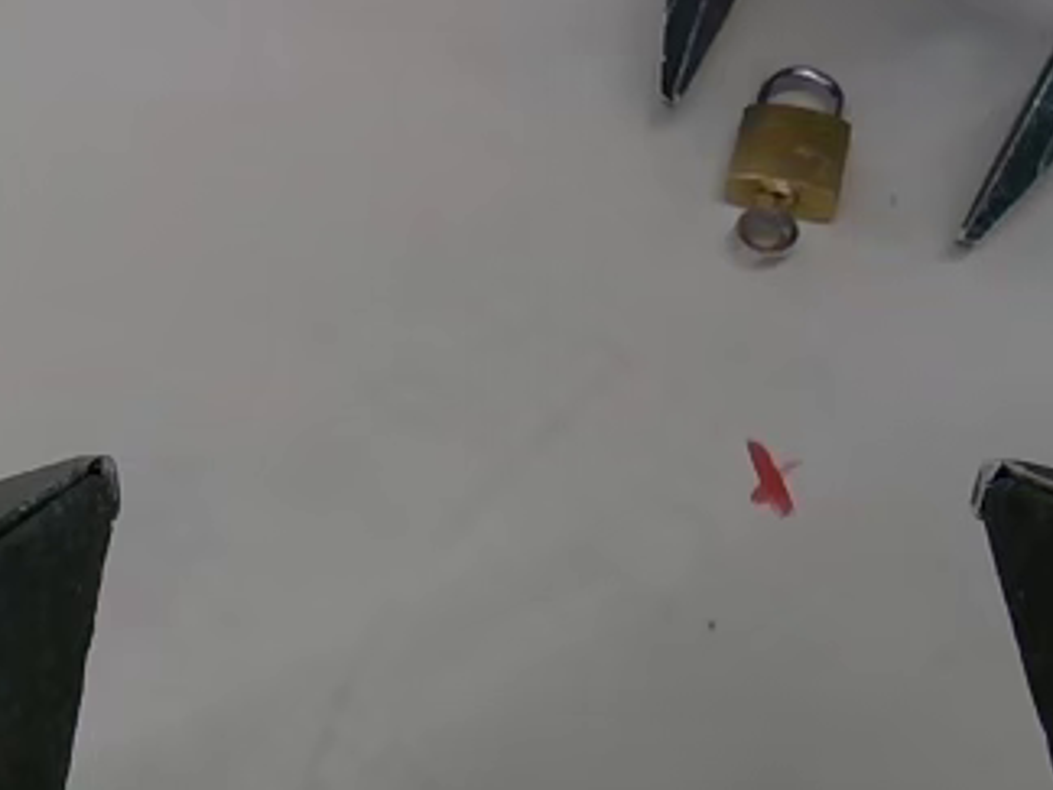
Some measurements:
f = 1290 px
<question>How wide do my fingers need to spread to hold the padlock? No need to be exact.</question>
<answer>22 mm</answer>
